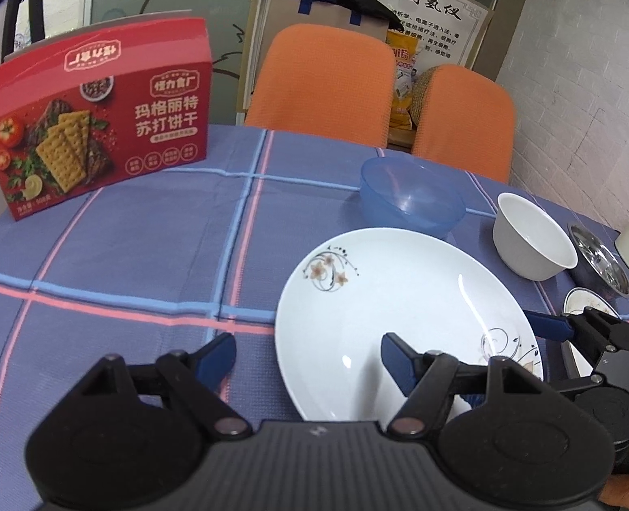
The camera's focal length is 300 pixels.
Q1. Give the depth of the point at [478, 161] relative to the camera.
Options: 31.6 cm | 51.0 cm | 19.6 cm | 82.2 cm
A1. 82.2 cm

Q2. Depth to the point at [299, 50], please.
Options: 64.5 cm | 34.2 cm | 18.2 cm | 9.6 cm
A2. 64.5 cm

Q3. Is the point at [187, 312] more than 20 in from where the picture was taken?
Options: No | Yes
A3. No

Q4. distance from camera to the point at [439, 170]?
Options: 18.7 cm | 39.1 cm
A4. 39.1 cm

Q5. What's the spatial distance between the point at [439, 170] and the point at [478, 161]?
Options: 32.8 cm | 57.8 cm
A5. 57.8 cm

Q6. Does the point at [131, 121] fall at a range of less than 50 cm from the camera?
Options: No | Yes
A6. Yes

